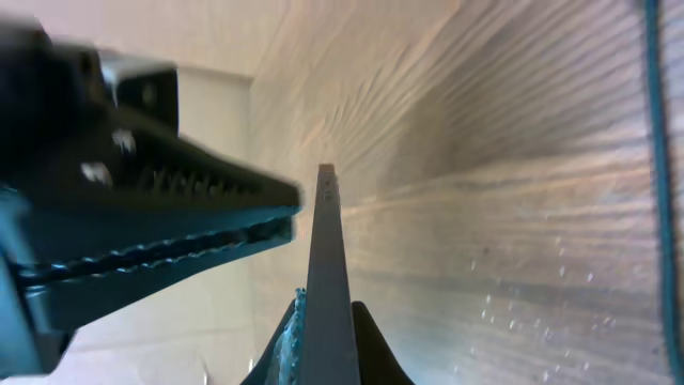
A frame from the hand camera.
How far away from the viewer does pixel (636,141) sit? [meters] 0.149 m
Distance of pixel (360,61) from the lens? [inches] 14.7 in
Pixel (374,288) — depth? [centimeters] 34.3 cm
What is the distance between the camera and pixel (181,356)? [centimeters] 76.8 cm
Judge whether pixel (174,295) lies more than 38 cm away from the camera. Yes
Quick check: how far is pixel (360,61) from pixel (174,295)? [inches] 26.9 in
